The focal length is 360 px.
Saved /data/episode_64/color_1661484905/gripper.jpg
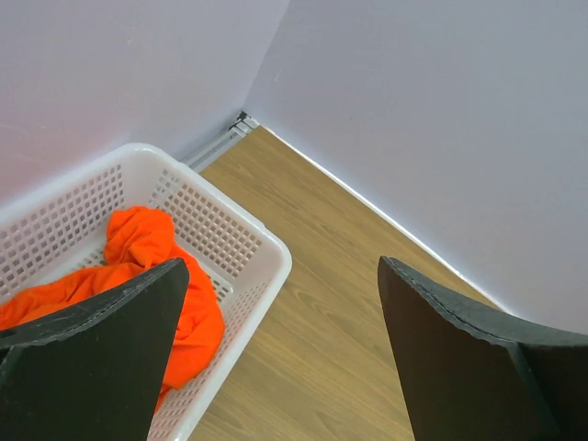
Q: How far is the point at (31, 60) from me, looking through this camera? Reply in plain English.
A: I'd say 27.3 cm.
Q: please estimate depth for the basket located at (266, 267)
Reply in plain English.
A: Estimated at 47.0 cm.
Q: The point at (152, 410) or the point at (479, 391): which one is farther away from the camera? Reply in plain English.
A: the point at (152, 410)
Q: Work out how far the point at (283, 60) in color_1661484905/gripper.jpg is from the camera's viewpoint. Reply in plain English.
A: Somewhere near 71.1 cm.
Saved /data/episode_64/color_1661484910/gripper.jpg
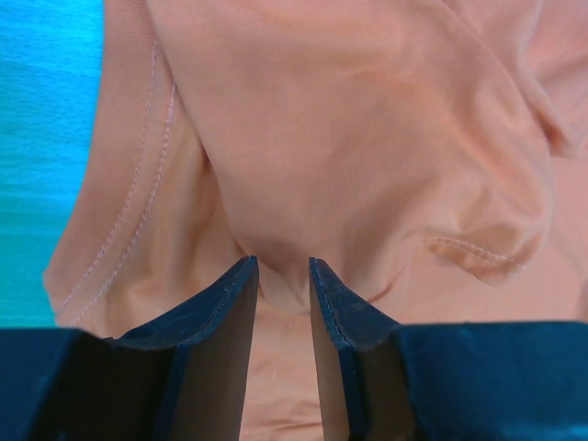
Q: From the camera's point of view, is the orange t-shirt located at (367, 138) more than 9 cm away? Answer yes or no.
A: Yes
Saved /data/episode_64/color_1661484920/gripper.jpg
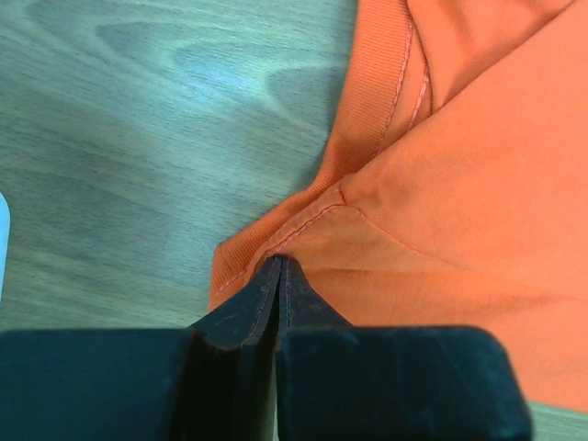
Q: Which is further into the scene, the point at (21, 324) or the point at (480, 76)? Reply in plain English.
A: The more distant is the point at (21, 324).
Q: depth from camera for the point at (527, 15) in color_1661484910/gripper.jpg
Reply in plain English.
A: Roughly 13.9 cm.
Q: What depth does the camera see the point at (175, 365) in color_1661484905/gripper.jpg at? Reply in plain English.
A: I'd estimate 35.2 cm.
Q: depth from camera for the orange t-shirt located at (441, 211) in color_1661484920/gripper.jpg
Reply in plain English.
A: The camera is 14.0 cm from the orange t-shirt located at (441, 211) in color_1661484920/gripper.jpg.
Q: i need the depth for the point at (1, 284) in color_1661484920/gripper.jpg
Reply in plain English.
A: Estimated at 14.5 cm.
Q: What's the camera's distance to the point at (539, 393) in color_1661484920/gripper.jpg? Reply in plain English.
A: The camera is 17.3 cm from the point at (539, 393) in color_1661484920/gripper.jpg.
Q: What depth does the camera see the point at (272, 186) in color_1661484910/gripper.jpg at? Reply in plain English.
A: The depth is 15.4 cm.
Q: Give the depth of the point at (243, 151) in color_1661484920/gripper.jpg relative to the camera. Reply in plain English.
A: The point at (243, 151) in color_1661484920/gripper.jpg sits about 14.1 cm away.
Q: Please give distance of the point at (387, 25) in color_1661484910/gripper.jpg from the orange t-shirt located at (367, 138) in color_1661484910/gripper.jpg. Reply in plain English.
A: Somewhere around 4.3 cm.
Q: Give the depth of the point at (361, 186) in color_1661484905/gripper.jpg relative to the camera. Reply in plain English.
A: The depth is 80.7 cm.
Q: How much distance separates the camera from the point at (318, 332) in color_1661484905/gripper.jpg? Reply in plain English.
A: Approximately 54.8 cm.
